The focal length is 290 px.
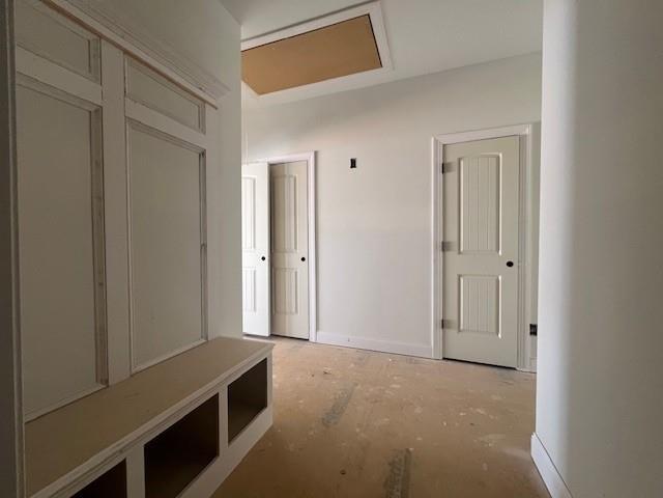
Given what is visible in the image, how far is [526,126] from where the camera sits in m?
2.26

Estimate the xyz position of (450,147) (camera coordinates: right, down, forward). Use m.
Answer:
(1.03, -0.88, 2.49)

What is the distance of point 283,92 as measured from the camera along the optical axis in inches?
111

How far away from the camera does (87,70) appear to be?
112 centimetres

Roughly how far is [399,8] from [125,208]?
1972 mm

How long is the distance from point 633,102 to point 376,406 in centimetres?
185

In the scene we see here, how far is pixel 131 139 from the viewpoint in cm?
128

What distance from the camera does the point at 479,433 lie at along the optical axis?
1.59m

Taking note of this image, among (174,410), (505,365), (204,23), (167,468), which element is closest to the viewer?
(174,410)

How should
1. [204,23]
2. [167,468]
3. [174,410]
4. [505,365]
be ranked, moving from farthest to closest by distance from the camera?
[505,365] > [204,23] > [167,468] > [174,410]

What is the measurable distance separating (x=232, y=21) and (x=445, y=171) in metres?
1.95

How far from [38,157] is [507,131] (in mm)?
2825

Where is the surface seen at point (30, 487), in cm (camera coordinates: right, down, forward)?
(-71, 56, 67)

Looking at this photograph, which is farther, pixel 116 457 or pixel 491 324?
pixel 491 324

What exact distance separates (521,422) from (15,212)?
7.51 ft

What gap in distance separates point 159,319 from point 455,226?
2285 millimetres

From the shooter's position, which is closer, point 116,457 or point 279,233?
point 116,457

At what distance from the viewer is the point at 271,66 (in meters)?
2.41

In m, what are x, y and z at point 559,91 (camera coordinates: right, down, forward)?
(0.97, -0.67, 1.22)

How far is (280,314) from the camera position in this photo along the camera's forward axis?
3.20 metres

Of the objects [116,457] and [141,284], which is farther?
[141,284]

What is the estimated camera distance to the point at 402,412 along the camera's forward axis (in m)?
1.78

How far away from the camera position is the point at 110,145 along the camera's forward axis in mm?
1173
